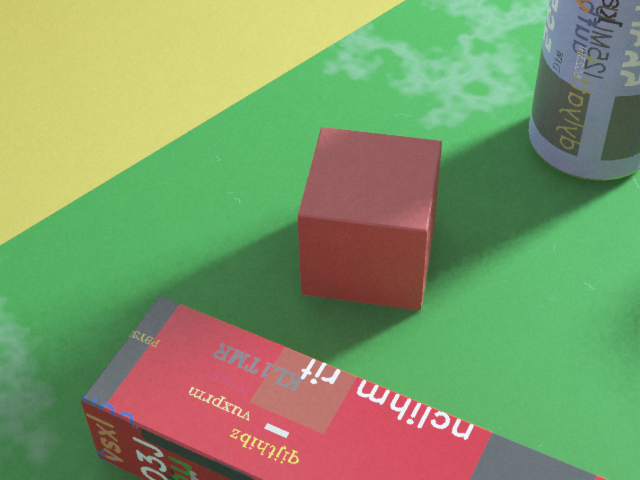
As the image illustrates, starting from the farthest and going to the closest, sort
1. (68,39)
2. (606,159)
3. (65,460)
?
(68,39) > (606,159) > (65,460)

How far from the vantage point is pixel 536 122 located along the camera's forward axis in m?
0.482

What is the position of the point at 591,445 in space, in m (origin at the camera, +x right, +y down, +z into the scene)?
(0.094, 0.071, 0.402)

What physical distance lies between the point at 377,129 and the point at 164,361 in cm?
17.0

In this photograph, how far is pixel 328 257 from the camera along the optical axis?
0.427 meters

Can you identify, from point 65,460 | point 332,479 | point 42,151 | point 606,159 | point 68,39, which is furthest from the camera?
point 68,39

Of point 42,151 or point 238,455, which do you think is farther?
point 42,151

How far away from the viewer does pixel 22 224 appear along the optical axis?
1.482 meters

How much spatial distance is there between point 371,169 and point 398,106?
0.317ft

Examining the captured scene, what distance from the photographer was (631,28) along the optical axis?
0.419 meters

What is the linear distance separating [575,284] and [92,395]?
0.190 m

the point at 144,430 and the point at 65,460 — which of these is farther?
the point at 65,460

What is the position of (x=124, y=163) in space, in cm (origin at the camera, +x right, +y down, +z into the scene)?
(-26.0, -10.2, 154.9)

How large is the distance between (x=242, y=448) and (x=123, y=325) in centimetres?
9.9

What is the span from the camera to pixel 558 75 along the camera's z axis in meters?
0.452

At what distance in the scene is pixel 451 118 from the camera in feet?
1.674

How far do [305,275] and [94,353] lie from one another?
83mm

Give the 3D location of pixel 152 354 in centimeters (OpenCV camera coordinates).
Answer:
(-5.5, 3.8, 38.4)

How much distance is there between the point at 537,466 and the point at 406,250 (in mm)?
96

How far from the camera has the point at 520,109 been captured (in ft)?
1.684

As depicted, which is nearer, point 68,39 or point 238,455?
point 238,455

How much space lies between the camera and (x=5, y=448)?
0.406 metres

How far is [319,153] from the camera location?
433mm
